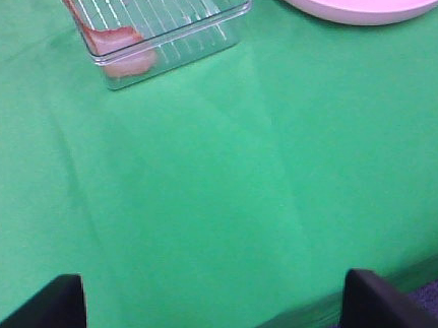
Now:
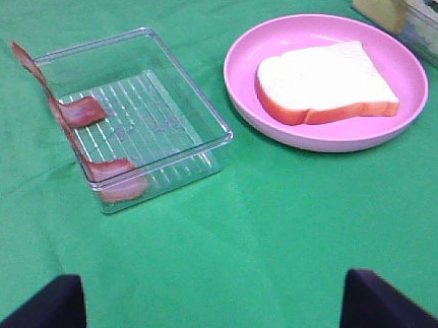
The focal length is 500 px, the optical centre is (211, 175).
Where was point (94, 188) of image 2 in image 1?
[97, 62]
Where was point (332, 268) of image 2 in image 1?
[349, 156]
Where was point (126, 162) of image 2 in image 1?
[132, 32]
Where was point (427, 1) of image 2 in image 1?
out of view
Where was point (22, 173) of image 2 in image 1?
[20, 39]
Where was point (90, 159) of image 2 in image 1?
[92, 27]
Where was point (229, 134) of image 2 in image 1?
[247, 2]
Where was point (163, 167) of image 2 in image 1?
[173, 39]
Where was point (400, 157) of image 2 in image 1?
[437, 33]
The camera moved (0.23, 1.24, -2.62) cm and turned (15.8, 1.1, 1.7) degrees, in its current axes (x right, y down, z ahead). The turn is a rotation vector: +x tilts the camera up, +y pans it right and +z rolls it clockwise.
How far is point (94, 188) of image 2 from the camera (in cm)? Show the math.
Match in image 1: (97, 62)
Lens distortion: small
Corrected for the turn = (97, 62) rotated by (-15.8, -1.1, -1.7) degrees = (88, 205)
Parallax in y = 205 - 188 = 17 px
Pixels from centre = 205 - 175 = 30 px
Depth = (focal length * move down - pixels from centre * move ahead) / parallax = (500 * 1.24 - 30 * (-2.62)) / 17 = (620 - (-78.6)) / 17 = 698.6 / 17 = 41.1 cm
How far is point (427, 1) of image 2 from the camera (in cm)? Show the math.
Match in image 1: out of view, so can't triangulate
Depth by eye: about 67.5 cm
